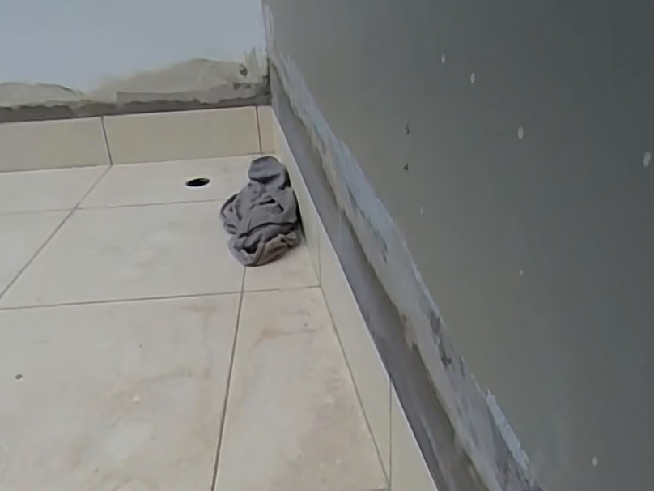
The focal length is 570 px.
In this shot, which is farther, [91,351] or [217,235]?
[217,235]

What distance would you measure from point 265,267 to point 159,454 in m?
0.41

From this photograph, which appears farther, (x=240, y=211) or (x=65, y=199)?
(x=65, y=199)

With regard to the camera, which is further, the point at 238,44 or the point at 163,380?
the point at 238,44

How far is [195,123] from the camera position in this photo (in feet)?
4.76

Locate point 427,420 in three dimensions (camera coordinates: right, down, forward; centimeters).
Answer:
(7.2, 12.6, 41.0)

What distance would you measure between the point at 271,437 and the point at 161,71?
994 millimetres

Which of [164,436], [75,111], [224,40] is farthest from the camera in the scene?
[75,111]

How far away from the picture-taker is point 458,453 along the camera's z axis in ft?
1.13

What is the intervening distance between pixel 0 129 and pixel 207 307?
0.93m

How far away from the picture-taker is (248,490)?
568mm

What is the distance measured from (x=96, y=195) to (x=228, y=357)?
2.398 ft

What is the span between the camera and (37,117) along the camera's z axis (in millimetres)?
1409

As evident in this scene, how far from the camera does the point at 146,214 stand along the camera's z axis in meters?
1.20

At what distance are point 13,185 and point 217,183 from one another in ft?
1.62

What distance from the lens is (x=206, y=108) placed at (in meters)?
1.43

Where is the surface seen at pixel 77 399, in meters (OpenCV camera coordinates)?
(-0.305, 0.188, 0.697)

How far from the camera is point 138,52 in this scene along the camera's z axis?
1.22 metres

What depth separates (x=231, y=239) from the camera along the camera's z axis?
1.04 metres

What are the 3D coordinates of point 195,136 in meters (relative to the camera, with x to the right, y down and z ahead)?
(-0.339, -0.280, 1.472)

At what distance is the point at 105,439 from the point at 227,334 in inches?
8.36

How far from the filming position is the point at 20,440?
0.64m

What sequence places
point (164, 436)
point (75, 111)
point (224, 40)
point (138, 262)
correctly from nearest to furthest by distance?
1. point (164, 436)
2. point (138, 262)
3. point (224, 40)
4. point (75, 111)
